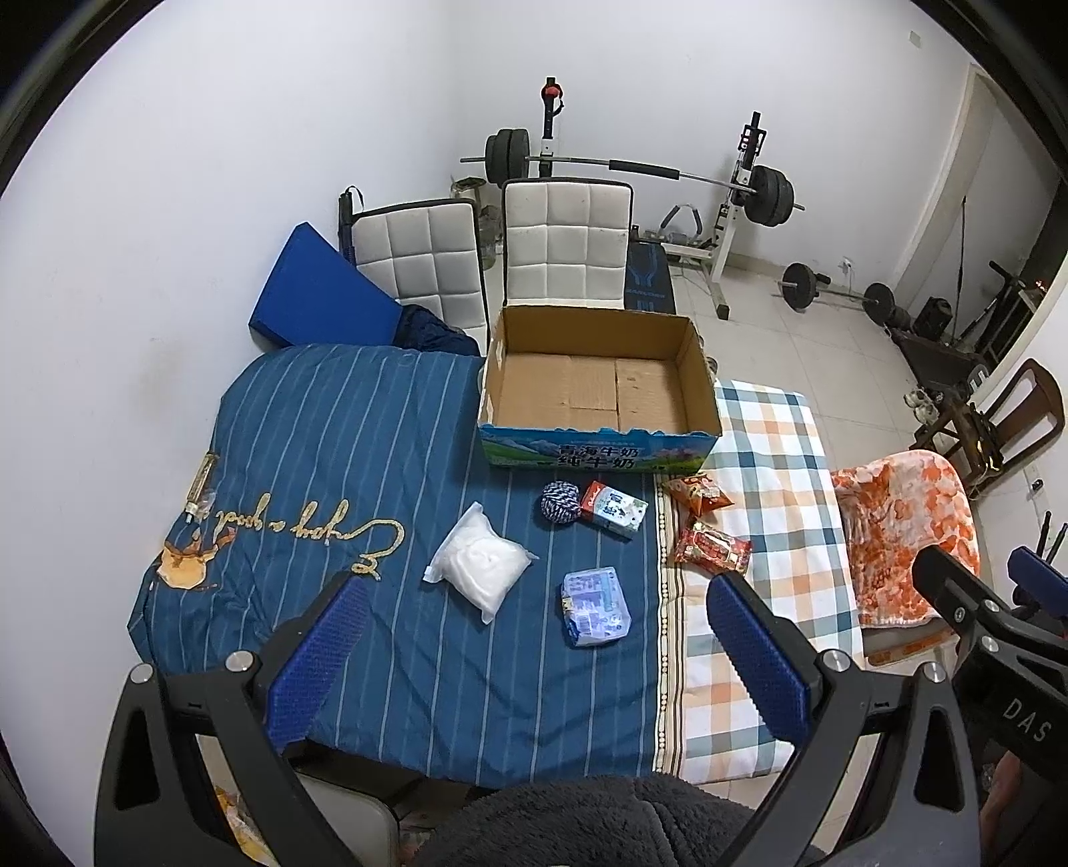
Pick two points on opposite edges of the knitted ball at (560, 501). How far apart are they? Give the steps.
Real span ≈ 6.7 cm
Edges: (560, 481), (560, 524)
Apparent span = 524 - 481 = 43 px
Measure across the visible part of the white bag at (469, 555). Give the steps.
Real span ≈ 11.8 cm
Edges: (446, 537), (511, 586)
Apparent span = √((511 - 446)² + (586 - 537)²) = 81 px
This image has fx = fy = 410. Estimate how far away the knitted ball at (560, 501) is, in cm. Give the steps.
Distance from the camera = focal length × real span / apparent span = 410 × 6.7 / 43 = 63.9 cm
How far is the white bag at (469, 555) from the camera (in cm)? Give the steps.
Distance from the camera = focal length × real span / apparent span = 410 × 11.8 / 81 = 59.7 cm
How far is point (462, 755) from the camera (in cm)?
45.1
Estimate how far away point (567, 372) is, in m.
0.802
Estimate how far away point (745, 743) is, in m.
0.442
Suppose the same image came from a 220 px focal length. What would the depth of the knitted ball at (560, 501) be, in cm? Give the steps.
Distance from the camera = focal length × real span / apparent span = 220 × 6.7 / 43 = 34.3 cm
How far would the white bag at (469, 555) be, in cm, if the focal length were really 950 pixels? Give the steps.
Distance from the camera = focal length × real span / apparent span = 950 × 11.8 / 81 = 138.4 cm
